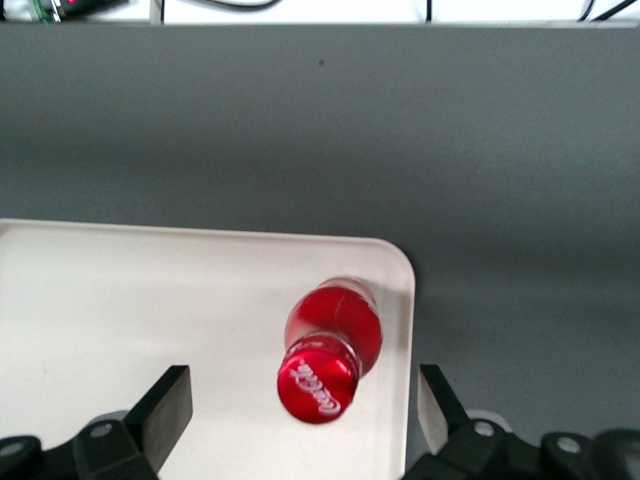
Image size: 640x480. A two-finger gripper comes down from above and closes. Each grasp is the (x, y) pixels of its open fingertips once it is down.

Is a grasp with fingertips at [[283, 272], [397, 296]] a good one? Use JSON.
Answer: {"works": false, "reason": "misses"}

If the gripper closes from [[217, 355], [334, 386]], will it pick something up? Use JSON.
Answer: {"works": false, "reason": "finger_hits_object"}

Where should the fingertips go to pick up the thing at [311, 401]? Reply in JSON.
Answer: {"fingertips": [[266, 349], [379, 376]]}

